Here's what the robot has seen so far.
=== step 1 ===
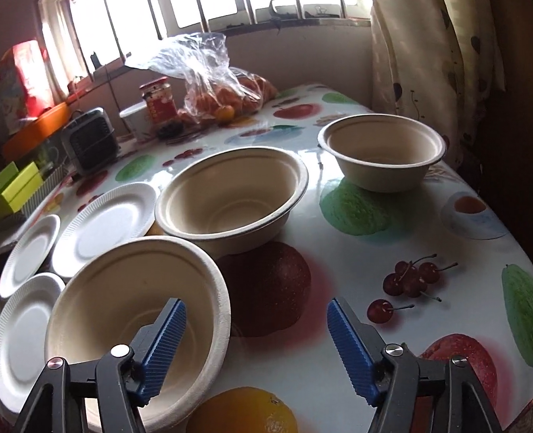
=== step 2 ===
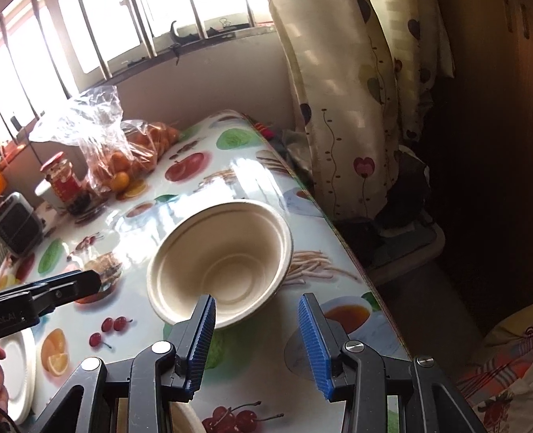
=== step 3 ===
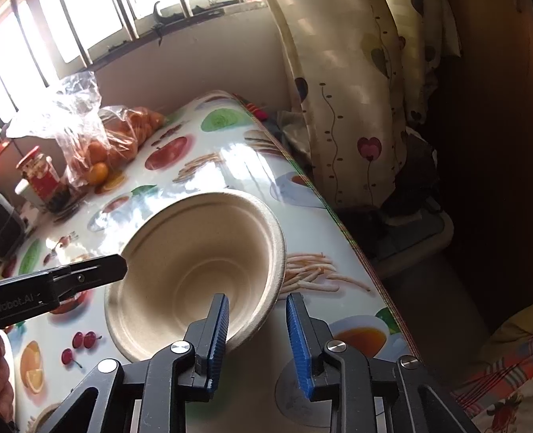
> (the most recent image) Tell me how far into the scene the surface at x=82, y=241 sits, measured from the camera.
10.7 in or so.
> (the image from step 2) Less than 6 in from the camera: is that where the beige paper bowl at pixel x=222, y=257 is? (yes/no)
no
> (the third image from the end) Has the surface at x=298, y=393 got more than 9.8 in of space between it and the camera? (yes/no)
no
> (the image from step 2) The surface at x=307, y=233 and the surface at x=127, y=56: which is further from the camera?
I think the surface at x=127, y=56.
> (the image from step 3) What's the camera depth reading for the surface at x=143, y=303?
I'd estimate 6.1 in.
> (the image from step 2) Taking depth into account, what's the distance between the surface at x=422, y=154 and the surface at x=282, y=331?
About 33.0 in.
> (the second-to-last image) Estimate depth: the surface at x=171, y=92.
I'd estimate 22.1 in.
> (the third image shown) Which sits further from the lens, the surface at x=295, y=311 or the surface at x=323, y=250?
The surface at x=323, y=250 is the farther one.
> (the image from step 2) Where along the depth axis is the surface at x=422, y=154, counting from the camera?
Its depth is about 28.8 in.
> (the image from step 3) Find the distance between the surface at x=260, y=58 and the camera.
It's 21.1 in away.
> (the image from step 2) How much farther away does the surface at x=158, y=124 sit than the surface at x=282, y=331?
12.1 in, approximately.
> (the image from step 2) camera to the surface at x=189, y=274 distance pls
That's 9.0 in.
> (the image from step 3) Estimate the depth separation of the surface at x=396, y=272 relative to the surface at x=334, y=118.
Around 6.1 in, I think.
